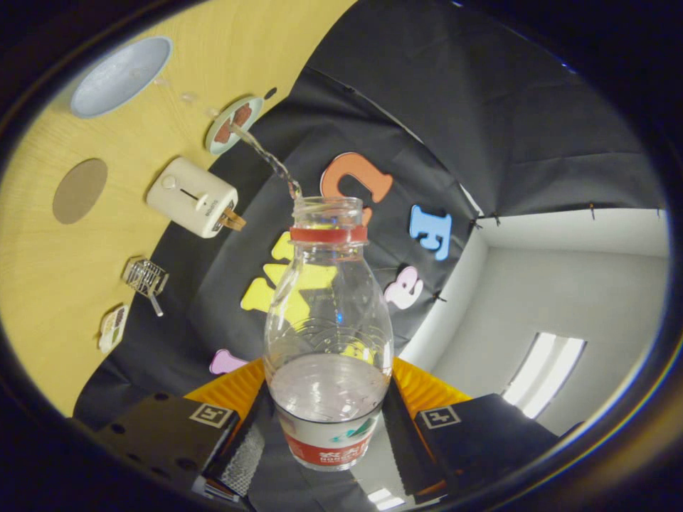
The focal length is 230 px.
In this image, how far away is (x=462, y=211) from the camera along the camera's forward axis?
136.0cm

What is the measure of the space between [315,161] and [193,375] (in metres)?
1.112

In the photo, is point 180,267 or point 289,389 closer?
point 289,389

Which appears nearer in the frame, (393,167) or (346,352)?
(346,352)

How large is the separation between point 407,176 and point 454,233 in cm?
56.8

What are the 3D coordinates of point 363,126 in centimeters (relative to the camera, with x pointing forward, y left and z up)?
(88.1, -10.7, 65.5)

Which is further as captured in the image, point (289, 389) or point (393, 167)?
point (393, 167)

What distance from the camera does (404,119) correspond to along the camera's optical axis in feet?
2.988

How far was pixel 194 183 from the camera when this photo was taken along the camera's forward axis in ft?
1.104

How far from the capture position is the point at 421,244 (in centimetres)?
122.1

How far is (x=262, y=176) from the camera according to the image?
2.378ft

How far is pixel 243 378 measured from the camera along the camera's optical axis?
9.0cm

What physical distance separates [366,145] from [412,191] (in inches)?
14.15

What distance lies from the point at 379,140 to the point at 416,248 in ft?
2.159

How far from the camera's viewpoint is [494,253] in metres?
1.975

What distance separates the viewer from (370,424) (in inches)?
3.40

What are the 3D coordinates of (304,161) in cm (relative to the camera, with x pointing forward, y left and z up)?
(78.9, 13.3, 40.4)
